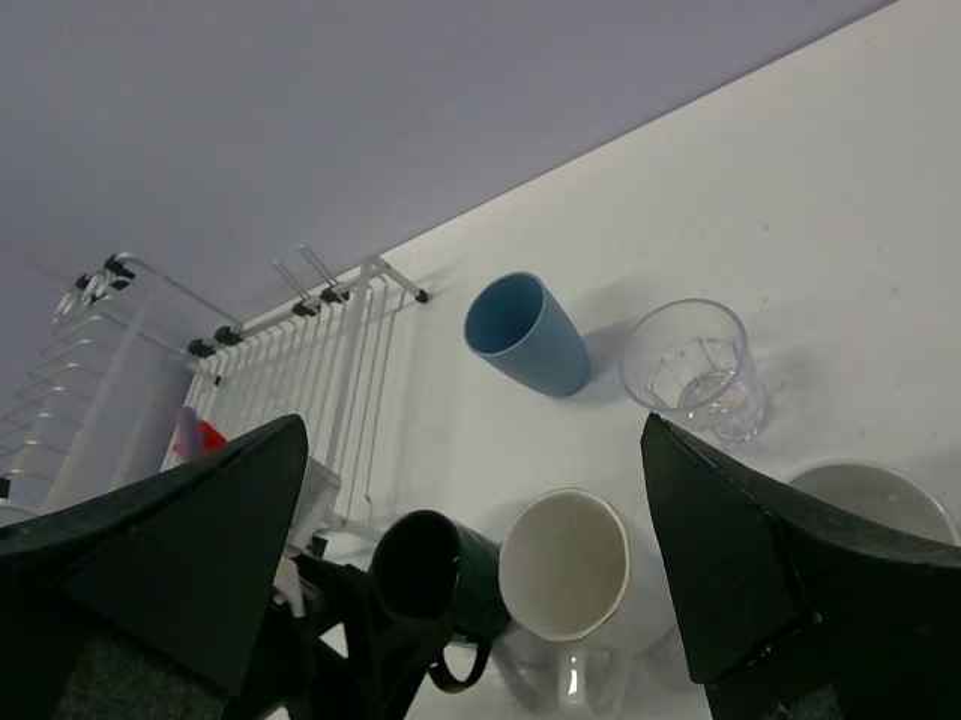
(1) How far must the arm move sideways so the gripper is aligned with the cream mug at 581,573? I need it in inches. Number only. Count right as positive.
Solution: +2.4
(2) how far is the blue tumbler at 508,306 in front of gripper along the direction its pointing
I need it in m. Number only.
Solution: 0.277
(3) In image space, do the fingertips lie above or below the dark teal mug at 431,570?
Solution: Above
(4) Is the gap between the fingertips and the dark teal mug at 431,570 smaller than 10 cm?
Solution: No
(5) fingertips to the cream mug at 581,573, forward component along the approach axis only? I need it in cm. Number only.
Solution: 4.9
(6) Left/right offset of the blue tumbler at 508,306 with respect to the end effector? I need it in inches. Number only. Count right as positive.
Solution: +0.7
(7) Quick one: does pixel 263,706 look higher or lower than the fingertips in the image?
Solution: Lower
